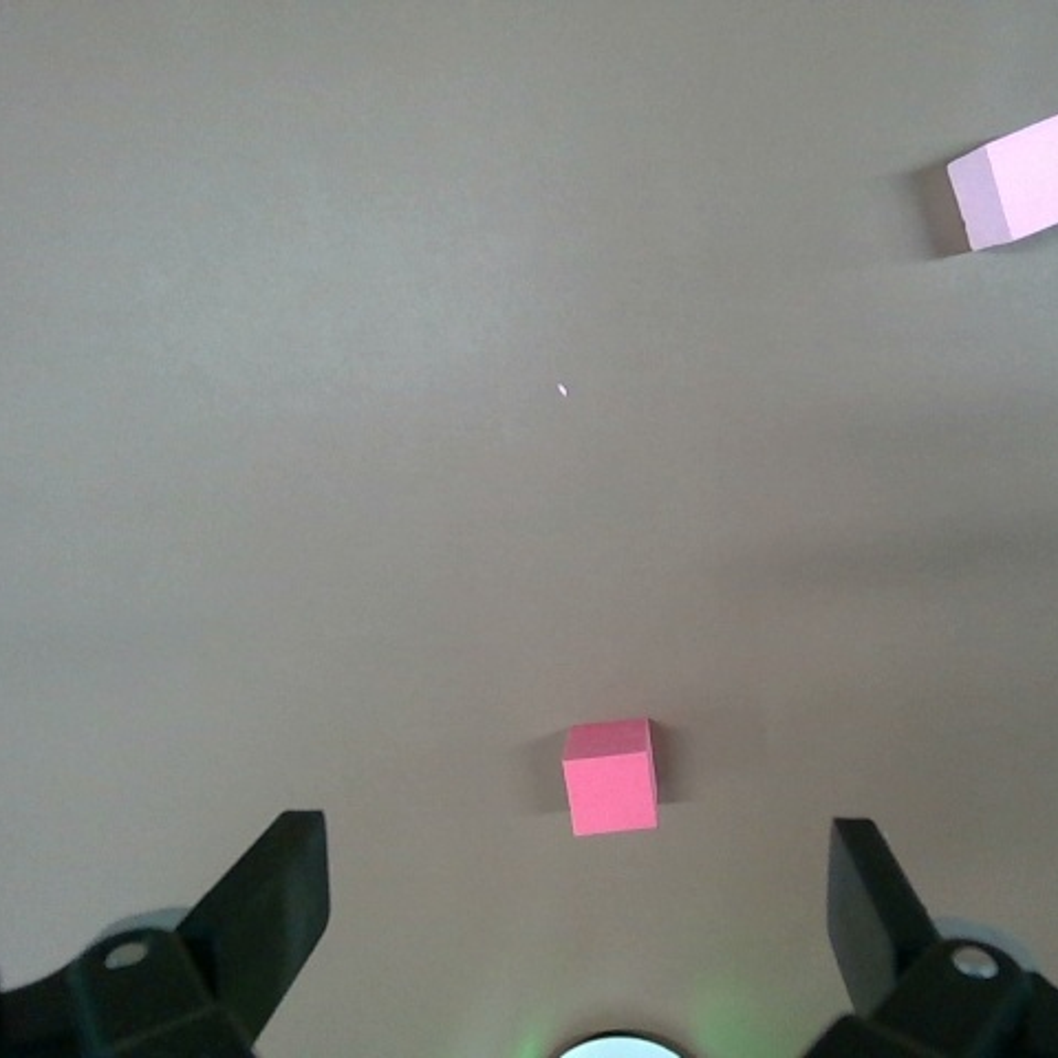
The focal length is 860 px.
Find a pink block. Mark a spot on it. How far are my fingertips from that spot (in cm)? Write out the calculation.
Where the fingertips would meet: at (579, 861), depth ≈ 16.4 cm
Pink block: at (1026, 181), depth ≈ 51.0 cm
Ahead = object depth - fingertip depth = 51.0 - 16.4 = 34.6 cm
Right of the fingertips ≈ 24.7 cm
Down from the fingertips ≈ -27.7 cm
Total distance = sqrt(ahead^2 + right^2 + down^2) = sqrt(34.6^2 + 24.7^2 + (-27.7)^2) = 50.7 cm
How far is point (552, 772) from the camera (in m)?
0.67
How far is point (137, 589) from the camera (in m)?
0.63
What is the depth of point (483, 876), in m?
0.69
